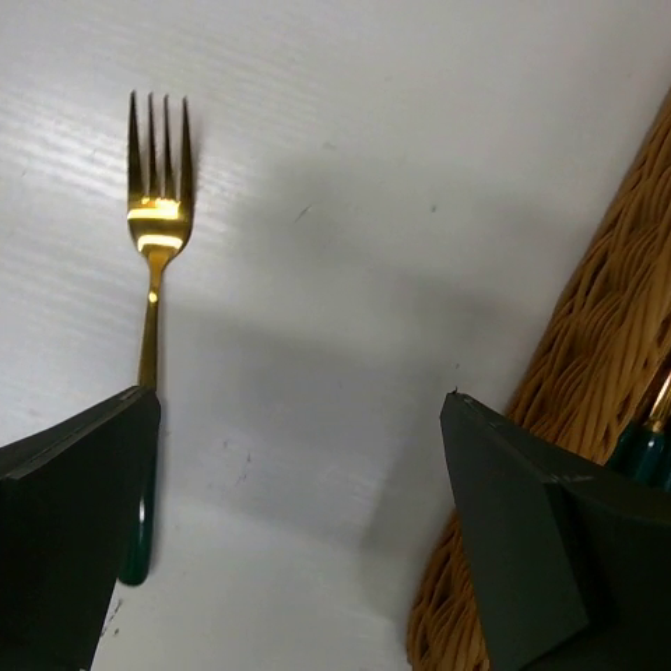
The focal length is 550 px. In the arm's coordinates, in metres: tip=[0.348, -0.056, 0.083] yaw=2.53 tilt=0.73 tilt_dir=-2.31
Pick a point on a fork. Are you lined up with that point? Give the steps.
Fork: pixel (160, 208)
Going straight down, the gripper lands at: (283, 354)
Offset right in the image ≈ -0.046 m
Offset up in the image ≈ 0.055 m
Image right, in the arm's axes = (cos(yaw), sin(yaw)) = (cos(2.53), sin(2.53)) = (-0.819, 0.574)
Image up, in the arm's axes = (-sin(yaw), cos(yaw)) = (-0.574, -0.819)
Move = offset right · image right + offset up · image up = -0.046 · (-0.819, 0.574) + 0.055 · (-0.574, -0.819) = (0.006, -0.071) m
New position = tip + move = (0.348, -0.056) + (0.006, -0.071) = (0.354, -0.127) m
Length of the move = √(0.006² + (-0.071)²) = 0.071 m
Lined up (within 0.02 m)? 0.071 ≥ 0.02, so no
